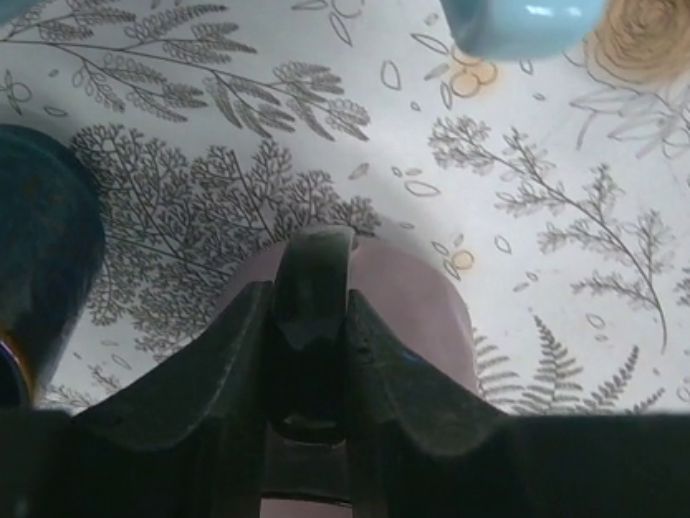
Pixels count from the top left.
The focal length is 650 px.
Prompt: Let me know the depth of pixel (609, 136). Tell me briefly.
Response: About 19.8 centimeters.

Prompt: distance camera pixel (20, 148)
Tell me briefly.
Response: Around 16.4 centimeters.

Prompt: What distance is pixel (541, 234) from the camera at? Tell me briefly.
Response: Estimated at 21.8 centimeters.

